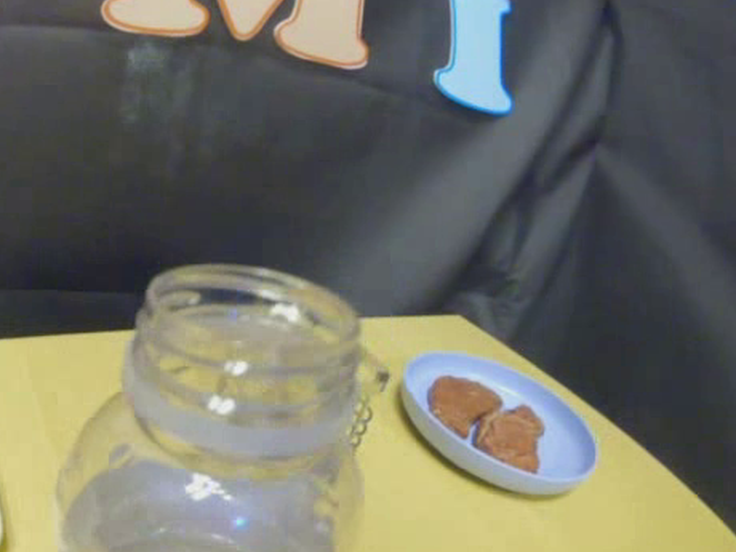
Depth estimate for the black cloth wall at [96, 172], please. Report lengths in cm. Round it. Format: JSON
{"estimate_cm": 48}
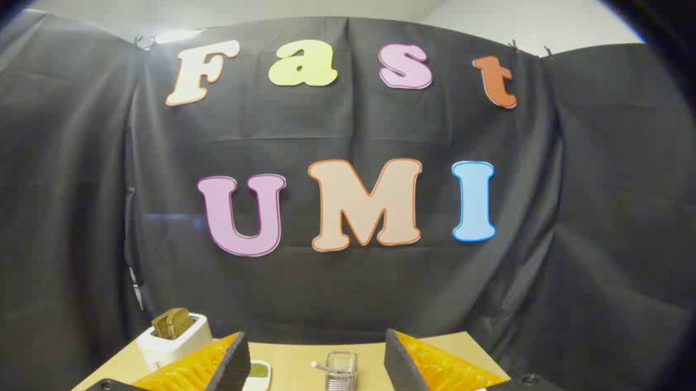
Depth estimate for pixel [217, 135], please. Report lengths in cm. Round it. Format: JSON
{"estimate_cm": 80}
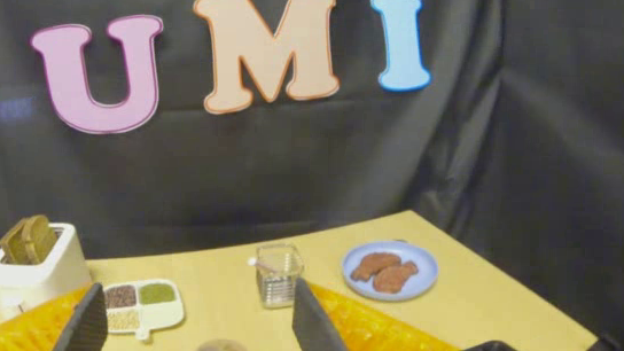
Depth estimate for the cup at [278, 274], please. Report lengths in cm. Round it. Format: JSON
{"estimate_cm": 62}
